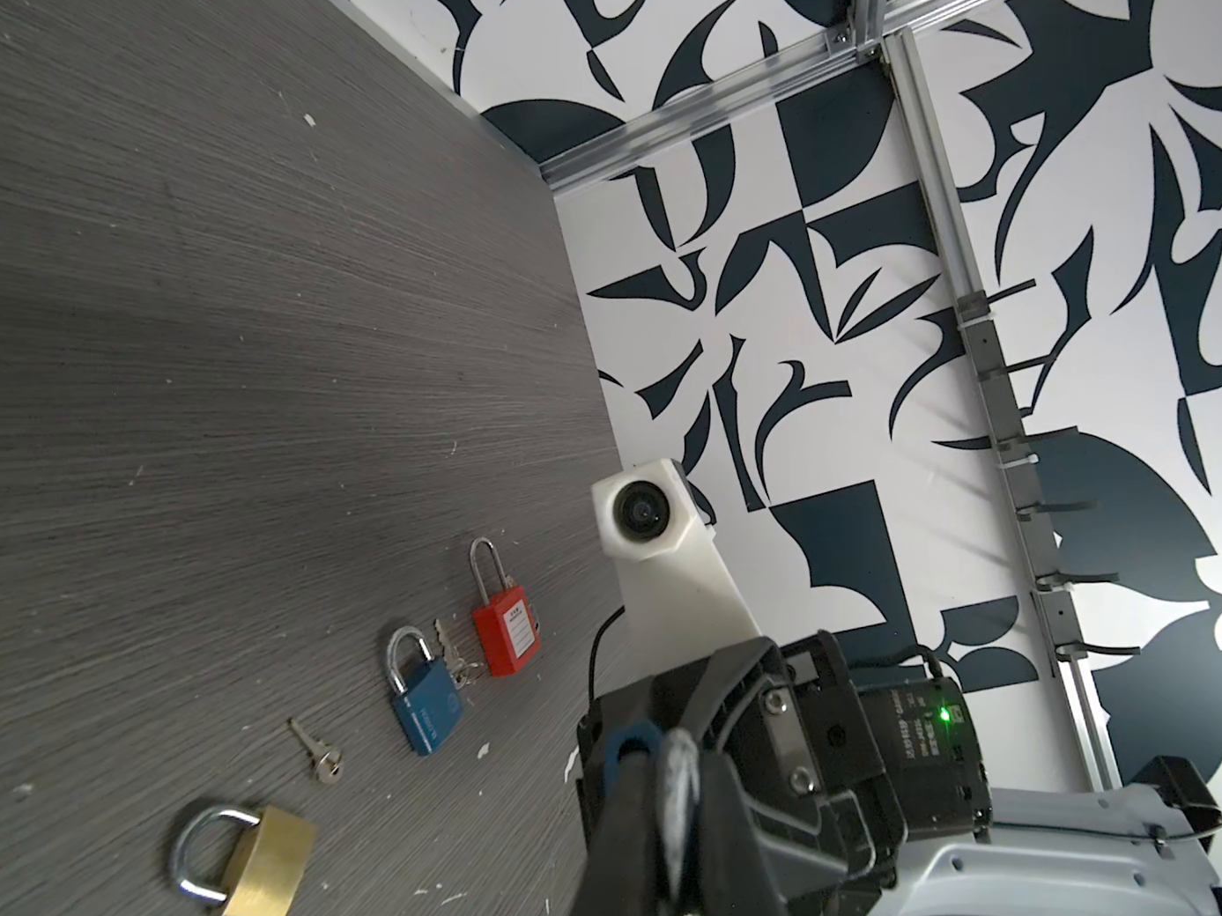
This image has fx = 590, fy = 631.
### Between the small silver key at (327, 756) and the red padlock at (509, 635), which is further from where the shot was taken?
the red padlock

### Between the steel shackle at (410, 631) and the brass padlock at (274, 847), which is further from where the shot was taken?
the steel shackle

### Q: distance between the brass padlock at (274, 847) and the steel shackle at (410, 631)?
11.2 cm

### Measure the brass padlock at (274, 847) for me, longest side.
4.9 cm

